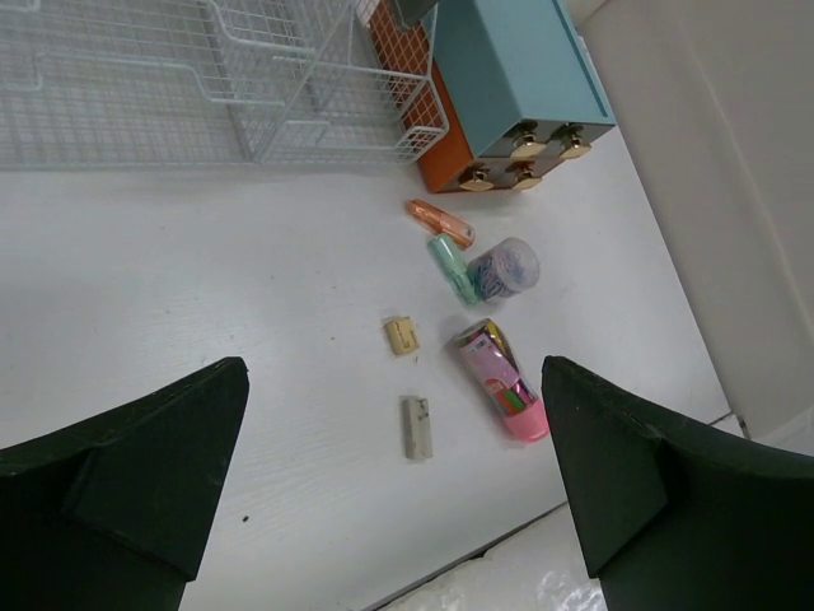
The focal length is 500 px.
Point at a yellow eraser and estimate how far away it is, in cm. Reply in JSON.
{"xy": [400, 330], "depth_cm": 46.9}
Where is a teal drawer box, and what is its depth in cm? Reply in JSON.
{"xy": [527, 94], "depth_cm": 46.1}
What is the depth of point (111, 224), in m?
0.37
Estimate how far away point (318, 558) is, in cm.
37.8
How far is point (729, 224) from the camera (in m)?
0.76
